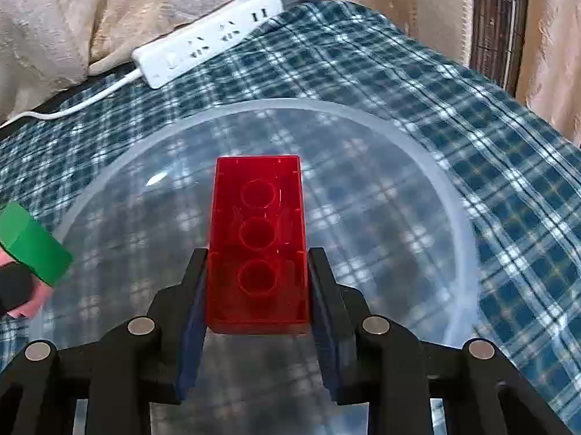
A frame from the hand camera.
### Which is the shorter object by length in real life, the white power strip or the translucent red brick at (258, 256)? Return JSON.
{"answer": "translucent red brick"}

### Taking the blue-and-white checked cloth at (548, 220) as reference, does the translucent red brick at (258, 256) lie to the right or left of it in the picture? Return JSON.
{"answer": "left"}

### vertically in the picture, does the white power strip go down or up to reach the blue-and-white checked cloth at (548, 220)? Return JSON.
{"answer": "down"}

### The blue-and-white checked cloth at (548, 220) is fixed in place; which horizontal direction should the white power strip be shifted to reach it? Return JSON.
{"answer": "right"}

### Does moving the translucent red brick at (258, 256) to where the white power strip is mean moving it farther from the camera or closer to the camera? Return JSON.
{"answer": "farther"}

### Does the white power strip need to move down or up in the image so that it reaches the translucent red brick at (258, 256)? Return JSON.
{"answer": "down"}

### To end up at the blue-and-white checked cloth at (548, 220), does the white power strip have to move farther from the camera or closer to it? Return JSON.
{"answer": "closer"}

